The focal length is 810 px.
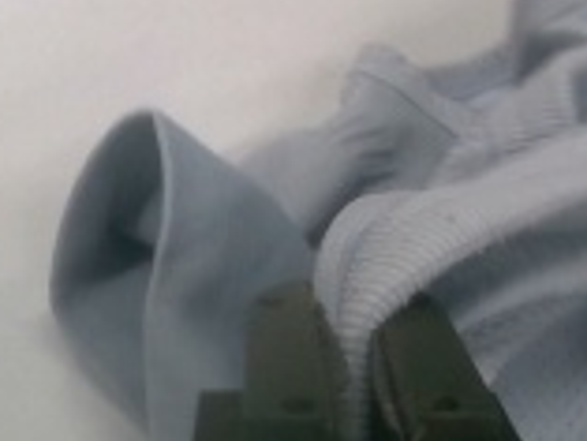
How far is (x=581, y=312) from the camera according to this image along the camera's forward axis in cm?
16.4

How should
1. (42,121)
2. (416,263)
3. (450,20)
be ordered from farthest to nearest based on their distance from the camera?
(450,20) > (42,121) > (416,263)

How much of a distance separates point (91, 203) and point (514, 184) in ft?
0.360

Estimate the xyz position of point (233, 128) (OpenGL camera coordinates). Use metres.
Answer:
(-0.019, 0.028, -0.258)

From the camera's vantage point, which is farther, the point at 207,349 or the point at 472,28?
the point at 472,28

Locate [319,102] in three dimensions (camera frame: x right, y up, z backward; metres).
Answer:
(0.008, 0.039, -0.278)

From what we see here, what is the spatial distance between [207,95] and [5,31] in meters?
0.065

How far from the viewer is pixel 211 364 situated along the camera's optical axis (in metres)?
0.164

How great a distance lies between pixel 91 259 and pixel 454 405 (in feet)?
0.454

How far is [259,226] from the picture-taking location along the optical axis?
177 mm

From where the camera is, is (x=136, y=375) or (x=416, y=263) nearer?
(x=416, y=263)

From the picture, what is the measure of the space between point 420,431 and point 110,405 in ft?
0.418

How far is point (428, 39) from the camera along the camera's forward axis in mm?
317

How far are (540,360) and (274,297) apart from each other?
7.1cm

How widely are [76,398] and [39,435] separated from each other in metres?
0.013

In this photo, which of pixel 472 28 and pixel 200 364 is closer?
pixel 200 364

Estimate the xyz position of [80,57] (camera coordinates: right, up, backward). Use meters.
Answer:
(-0.067, 0.050, -0.257)

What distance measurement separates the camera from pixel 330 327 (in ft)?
0.352

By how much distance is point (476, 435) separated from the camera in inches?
3.04

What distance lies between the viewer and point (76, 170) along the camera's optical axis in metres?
0.230

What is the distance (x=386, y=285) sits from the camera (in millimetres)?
109

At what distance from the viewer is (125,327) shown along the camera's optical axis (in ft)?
0.643

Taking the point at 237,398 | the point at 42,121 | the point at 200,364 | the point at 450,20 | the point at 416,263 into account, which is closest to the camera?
the point at 237,398
